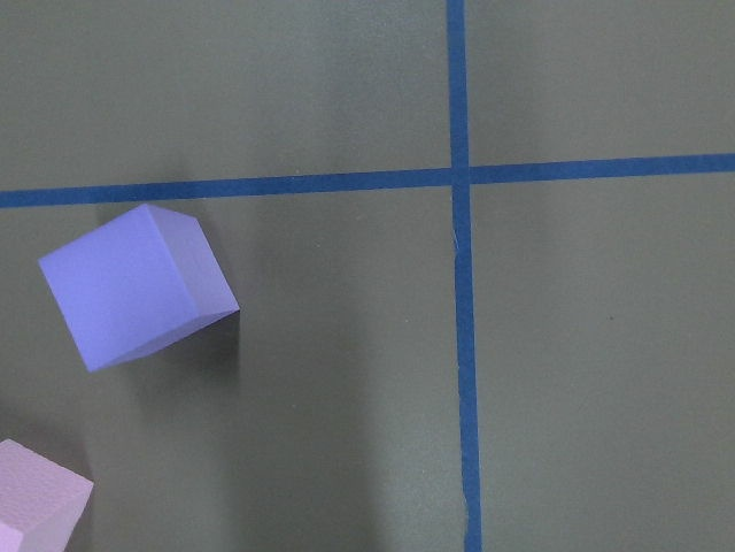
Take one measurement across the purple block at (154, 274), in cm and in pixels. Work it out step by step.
Physical size ≈ 8.4 cm
Endpoints: (64, 320), (210, 247)
Apparent size = √((210 − 64)² + (320 − 247)²) = 163 px
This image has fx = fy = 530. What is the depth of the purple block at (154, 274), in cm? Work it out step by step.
Depth = focal length × physical size / apparent size = 530 × 8.4 / 163 = 27.3 cm
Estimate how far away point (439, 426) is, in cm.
31.2
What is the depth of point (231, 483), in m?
0.318
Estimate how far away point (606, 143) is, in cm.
30.3
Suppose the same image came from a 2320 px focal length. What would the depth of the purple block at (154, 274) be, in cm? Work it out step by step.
Depth = focal length × physical size / apparent size = 2320 × 8.4 / 163 = 119.6 cm
